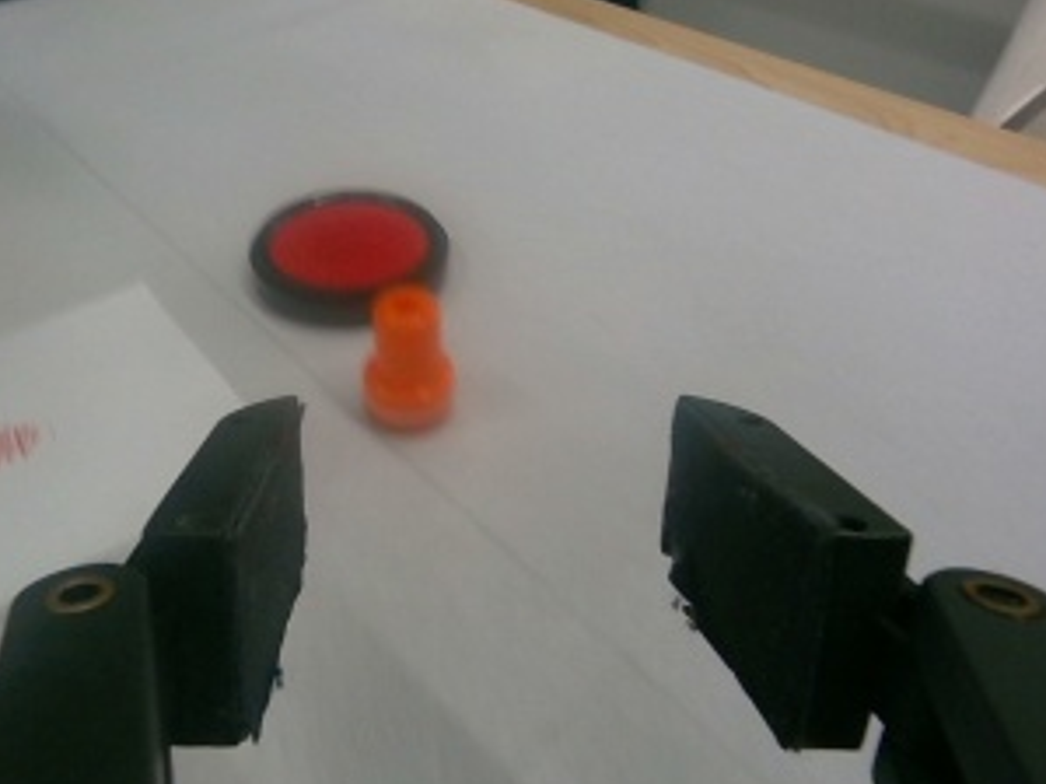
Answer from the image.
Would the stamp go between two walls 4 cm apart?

yes

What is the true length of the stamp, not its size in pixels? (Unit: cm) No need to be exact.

4

